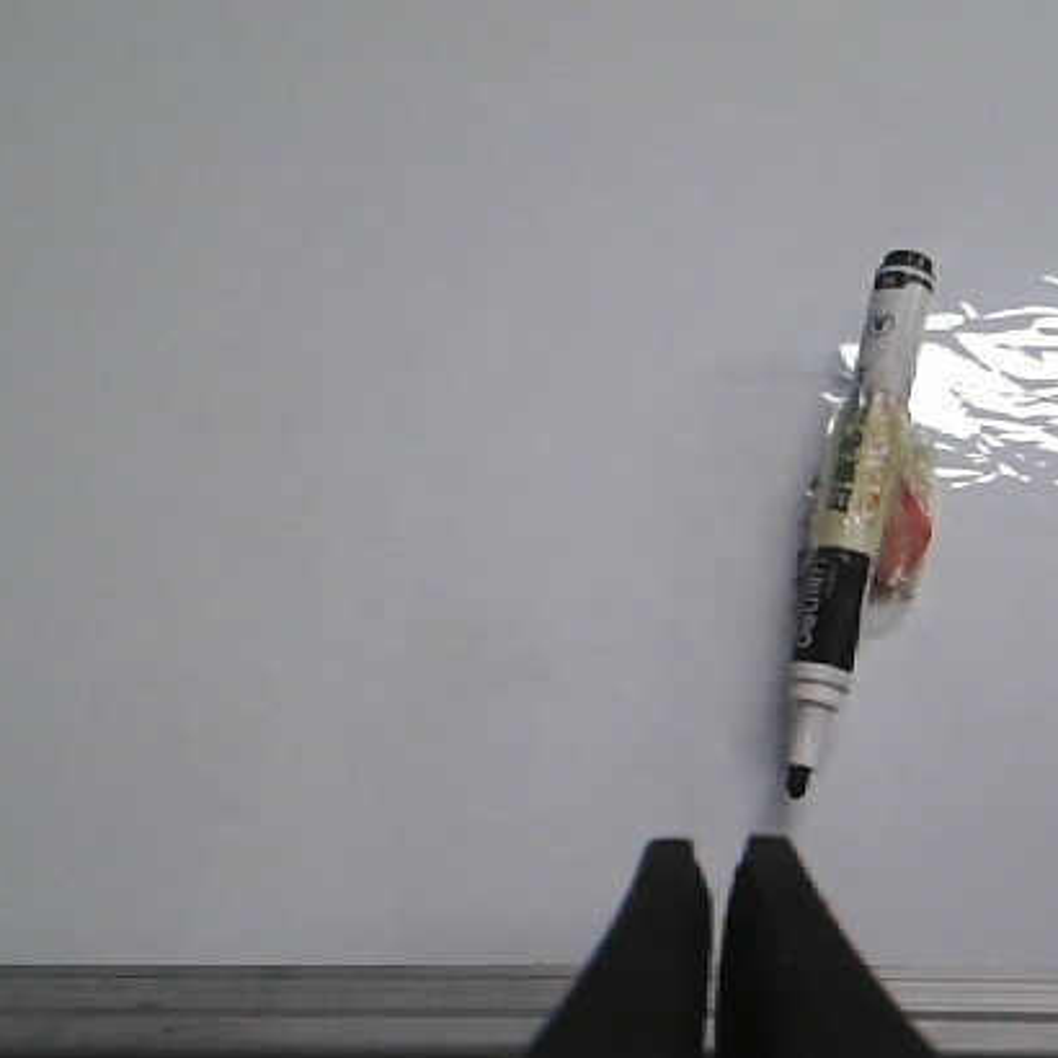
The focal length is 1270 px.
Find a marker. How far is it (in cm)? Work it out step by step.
Position in the image: (850, 509)
Edge pixels: (791, 796), (902, 252)
Size in the image = √((902 − 791)² + (796 − 252)²) = 555 px
True size ≈ 13.8 cm
Depth = focal length × true size ÷ size in the image = 1270 × 13.8 ÷ 555 = 31.6 cm
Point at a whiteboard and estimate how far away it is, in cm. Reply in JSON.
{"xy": [367, 362], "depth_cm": 33.8}
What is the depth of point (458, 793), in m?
0.30
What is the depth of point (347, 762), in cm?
30.1
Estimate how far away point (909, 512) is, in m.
0.31
